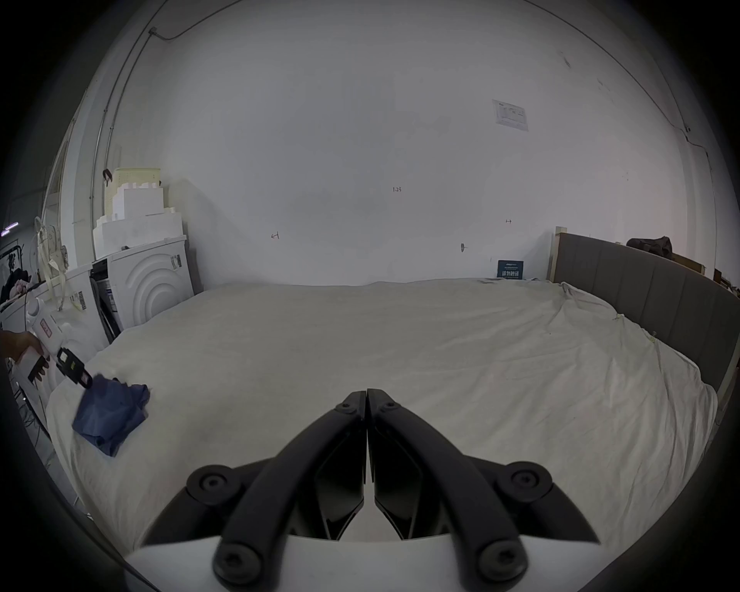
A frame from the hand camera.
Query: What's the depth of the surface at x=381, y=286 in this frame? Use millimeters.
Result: 1020 mm.
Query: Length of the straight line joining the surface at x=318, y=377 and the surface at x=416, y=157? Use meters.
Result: 1.036 m.
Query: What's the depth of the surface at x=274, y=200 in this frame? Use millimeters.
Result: 1018 mm.
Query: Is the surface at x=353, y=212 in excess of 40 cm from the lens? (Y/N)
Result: Y.
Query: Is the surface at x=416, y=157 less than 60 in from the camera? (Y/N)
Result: Y.
